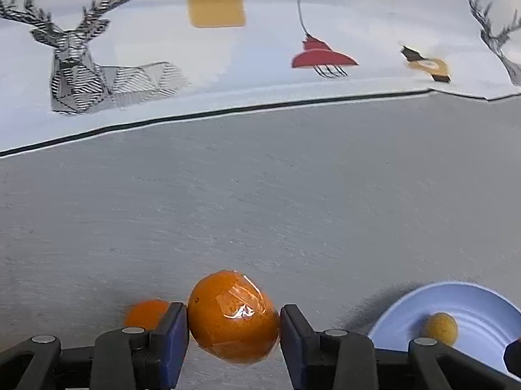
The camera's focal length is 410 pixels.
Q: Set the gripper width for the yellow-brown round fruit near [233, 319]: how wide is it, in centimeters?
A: About 3.7 cm.
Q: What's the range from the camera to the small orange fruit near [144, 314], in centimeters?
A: It's 22.9 cm away.
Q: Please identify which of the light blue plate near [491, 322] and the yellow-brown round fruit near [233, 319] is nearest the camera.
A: That would be the yellow-brown round fruit.
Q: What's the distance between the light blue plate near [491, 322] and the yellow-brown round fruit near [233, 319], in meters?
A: 0.248 m
